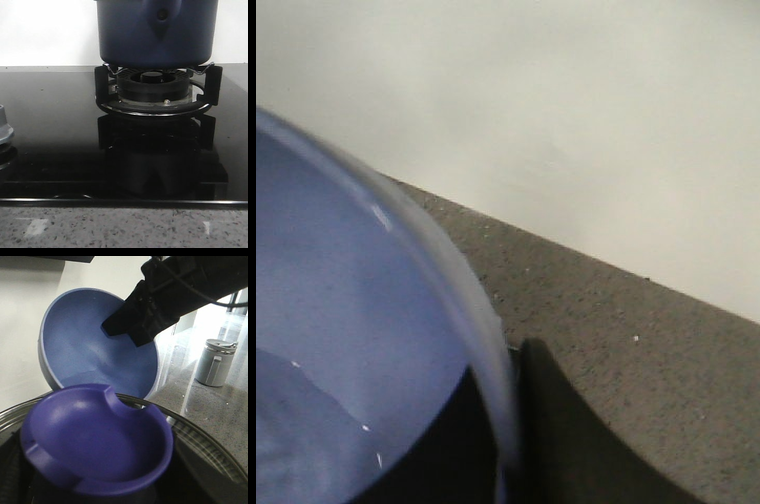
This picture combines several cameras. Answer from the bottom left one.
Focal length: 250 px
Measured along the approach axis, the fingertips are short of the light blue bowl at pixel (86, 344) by twenty-three centimetres.
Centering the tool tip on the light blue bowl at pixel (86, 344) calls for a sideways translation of one centimetre to the left.
